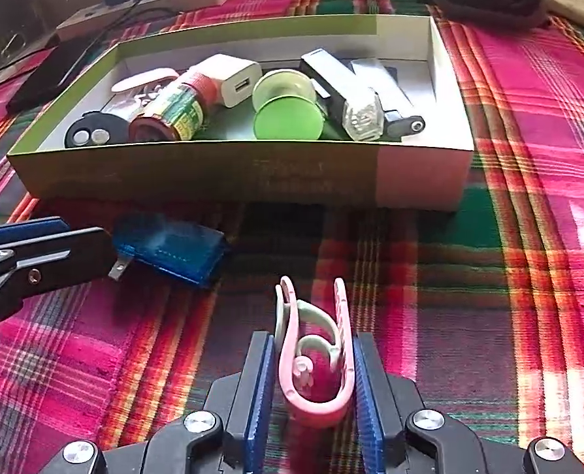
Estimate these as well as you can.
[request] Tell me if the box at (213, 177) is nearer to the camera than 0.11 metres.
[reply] no
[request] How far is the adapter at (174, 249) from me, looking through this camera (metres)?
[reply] 0.152
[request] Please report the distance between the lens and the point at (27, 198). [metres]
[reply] 0.217
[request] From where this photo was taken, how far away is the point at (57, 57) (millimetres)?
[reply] 372
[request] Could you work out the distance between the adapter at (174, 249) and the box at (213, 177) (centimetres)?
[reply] 3.9
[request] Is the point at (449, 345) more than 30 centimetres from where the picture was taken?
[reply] no
